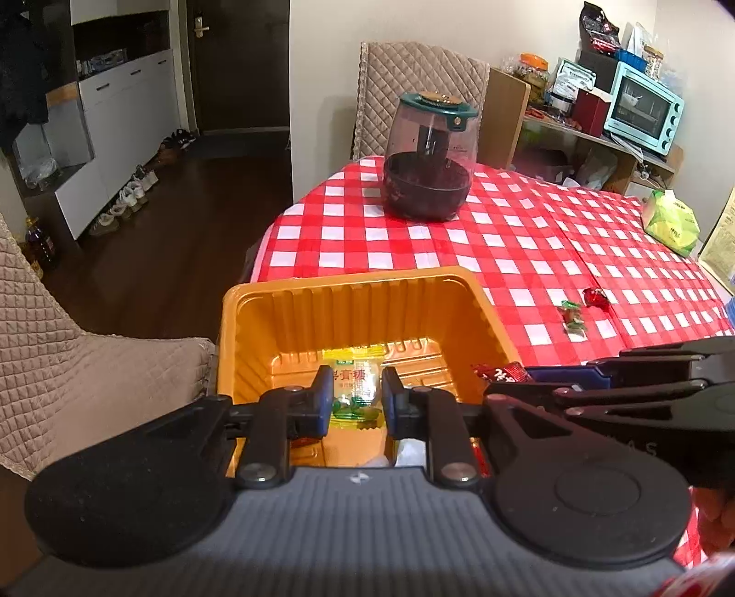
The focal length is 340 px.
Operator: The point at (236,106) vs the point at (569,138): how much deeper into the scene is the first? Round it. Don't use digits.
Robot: one hundred twenty-seven centimetres
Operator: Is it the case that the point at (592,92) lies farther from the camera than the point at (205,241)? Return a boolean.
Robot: false
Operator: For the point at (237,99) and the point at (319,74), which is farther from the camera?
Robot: the point at (237,99)
